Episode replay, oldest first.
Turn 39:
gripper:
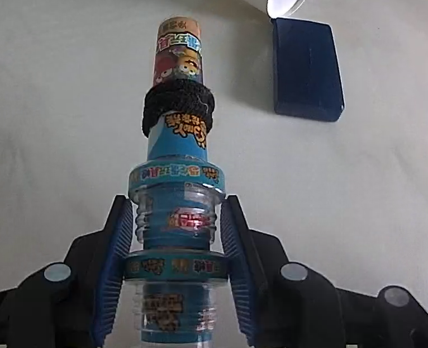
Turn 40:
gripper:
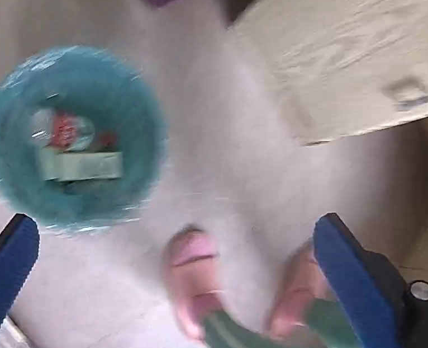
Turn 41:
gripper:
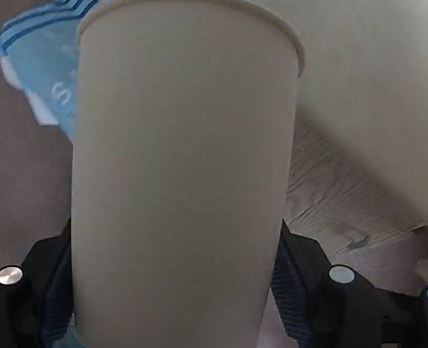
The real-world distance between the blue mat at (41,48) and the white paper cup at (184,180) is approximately 683 mm.
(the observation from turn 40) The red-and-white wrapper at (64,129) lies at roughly 512 mm from the camera.
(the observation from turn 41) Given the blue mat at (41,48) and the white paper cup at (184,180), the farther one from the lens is the blue mat.
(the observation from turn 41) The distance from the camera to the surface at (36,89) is 602 mm.
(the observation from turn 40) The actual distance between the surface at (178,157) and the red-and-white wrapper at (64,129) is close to 279 mm.
